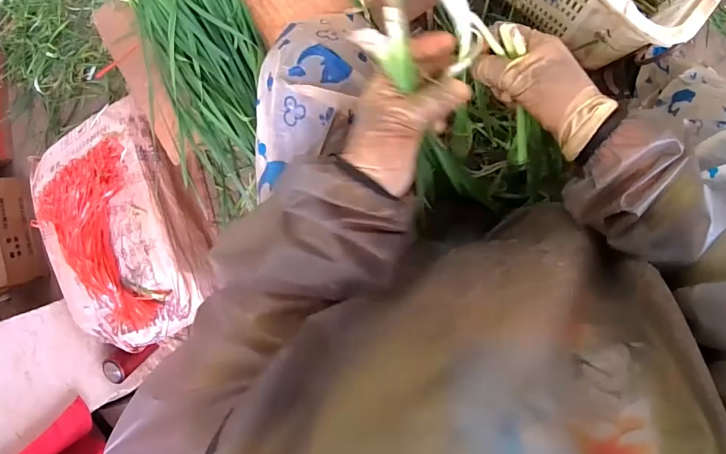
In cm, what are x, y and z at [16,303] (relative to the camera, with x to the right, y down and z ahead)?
(-106.9, 20.0, 106.9)

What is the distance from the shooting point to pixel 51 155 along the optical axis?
863 mm

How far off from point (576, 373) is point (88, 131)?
3.242 feet

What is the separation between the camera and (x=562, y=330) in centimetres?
24.2

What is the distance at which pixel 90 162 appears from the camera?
0.78 m

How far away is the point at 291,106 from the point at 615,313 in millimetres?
327

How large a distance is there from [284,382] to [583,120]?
0.26m

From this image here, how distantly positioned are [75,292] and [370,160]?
84.6 centimetres

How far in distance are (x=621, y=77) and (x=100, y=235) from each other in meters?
1.07

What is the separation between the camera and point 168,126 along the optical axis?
2.052ft

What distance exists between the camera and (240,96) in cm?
58.4

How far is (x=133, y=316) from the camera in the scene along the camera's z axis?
816mm

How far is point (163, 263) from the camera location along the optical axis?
0.80 m

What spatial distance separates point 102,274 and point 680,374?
916mm

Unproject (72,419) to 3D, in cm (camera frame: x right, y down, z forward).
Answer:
(-61.0, 37.2, 72.8)

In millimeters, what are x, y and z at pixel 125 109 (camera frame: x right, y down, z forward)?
(-482, -244, 804)

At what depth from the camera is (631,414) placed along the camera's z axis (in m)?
0.19

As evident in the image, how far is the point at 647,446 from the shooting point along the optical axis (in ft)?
0.55
